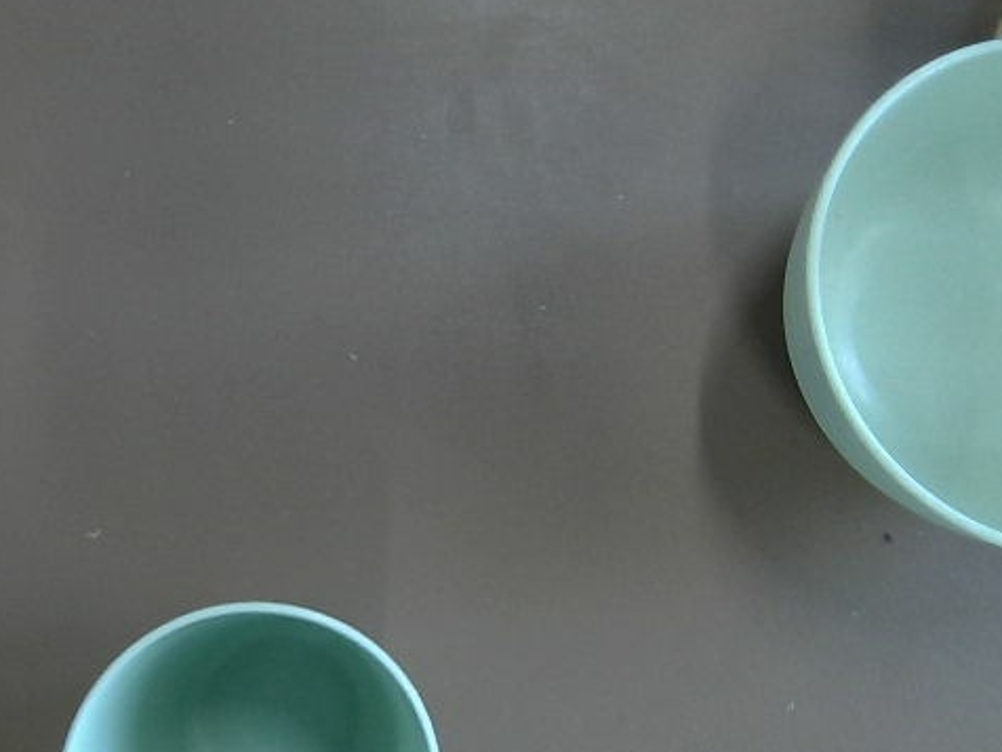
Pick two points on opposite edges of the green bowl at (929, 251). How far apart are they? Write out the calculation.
True size: about 11.4 cm
Edges: (926, 66), (926, 515)
Size in the image = 515 - 66 = 449 px
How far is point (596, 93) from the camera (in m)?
0.303
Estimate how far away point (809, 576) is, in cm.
29.2
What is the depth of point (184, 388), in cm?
28.9
